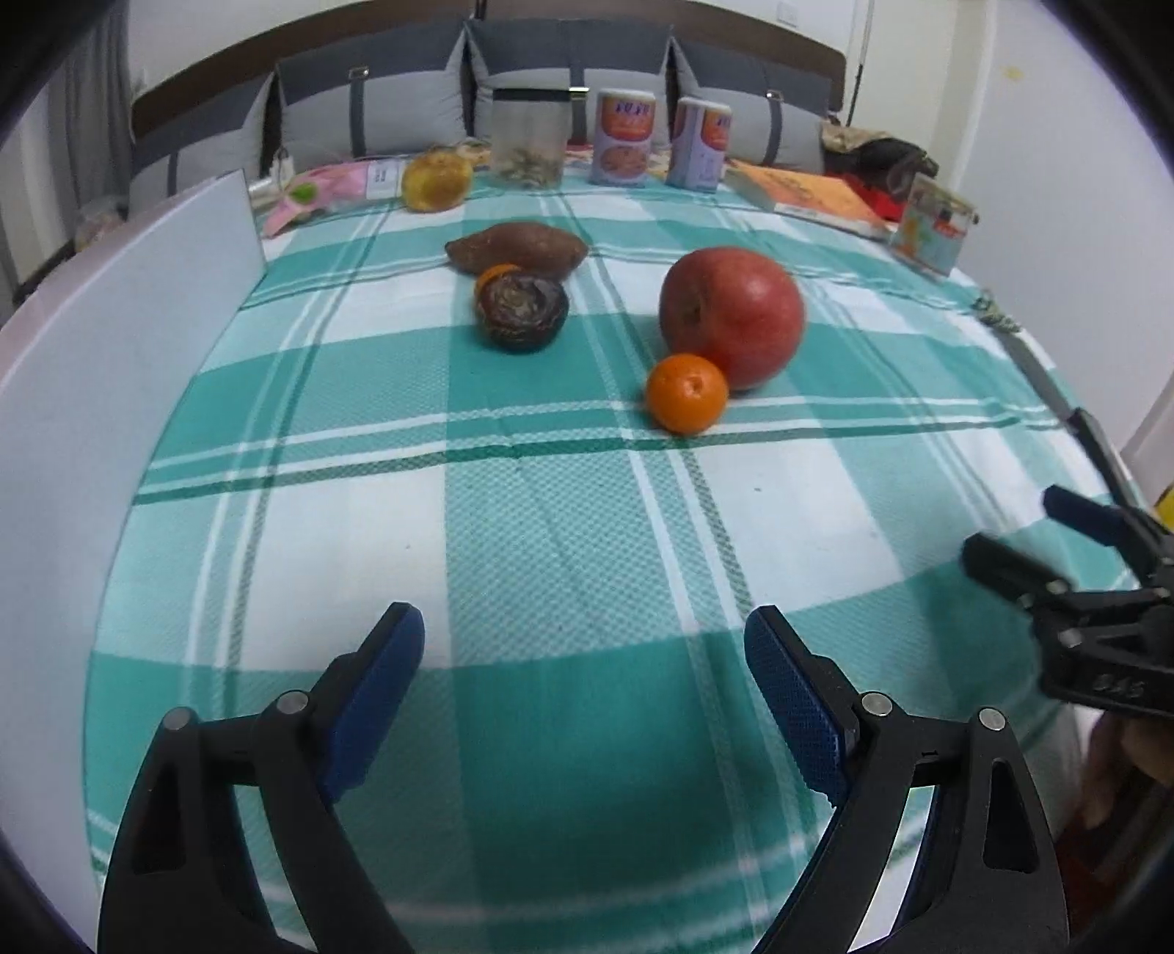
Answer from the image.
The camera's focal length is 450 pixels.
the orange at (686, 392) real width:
1.3 in
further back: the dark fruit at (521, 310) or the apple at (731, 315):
the dark fruit
